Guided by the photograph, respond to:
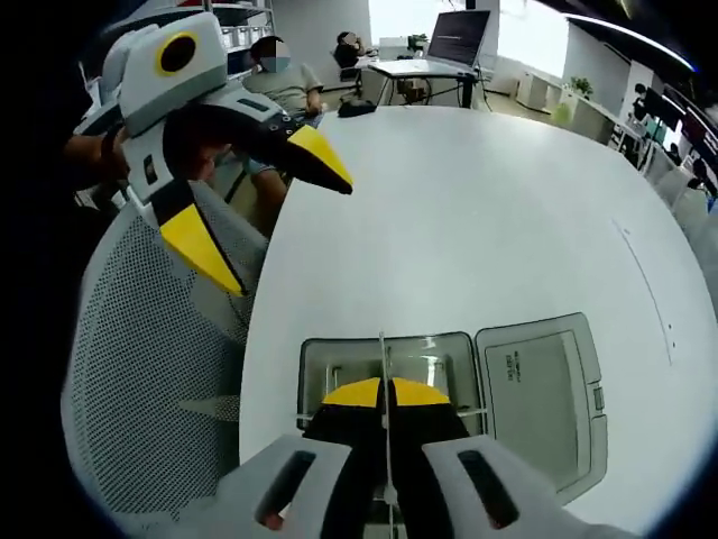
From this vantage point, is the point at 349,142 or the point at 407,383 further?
the point at 349,142

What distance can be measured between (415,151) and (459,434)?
42.2 centimetres

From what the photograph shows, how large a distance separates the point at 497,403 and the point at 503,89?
5.409 metres

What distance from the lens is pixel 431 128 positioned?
1.456ft

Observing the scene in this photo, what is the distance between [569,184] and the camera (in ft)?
1.071

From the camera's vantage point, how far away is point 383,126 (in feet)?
1.509

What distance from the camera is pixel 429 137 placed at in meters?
0.415

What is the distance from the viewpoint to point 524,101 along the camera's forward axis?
2923 mm

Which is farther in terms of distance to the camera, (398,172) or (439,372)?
(398,172)

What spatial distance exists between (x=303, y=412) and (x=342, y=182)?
5.74 inches

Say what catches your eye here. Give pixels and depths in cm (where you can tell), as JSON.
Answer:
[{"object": "white table", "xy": [471, 213], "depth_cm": 28.3}, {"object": "open grey fixture box", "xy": [337, 365], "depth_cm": 18.9}, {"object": "thin divider", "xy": [383, 357]}, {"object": "mesh chair", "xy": [157, 348]}]

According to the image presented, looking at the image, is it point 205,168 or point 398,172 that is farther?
point 398,172

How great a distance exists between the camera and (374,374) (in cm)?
18.3

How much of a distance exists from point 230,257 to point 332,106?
11.892 feet

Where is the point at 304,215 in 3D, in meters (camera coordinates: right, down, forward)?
(-0.096, -0.079, 0.302)

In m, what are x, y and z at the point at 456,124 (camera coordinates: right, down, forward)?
(0.189, -0.356, 0.463)

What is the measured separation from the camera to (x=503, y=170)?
0.343 meters

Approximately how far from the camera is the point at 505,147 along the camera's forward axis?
39.5 centimetres
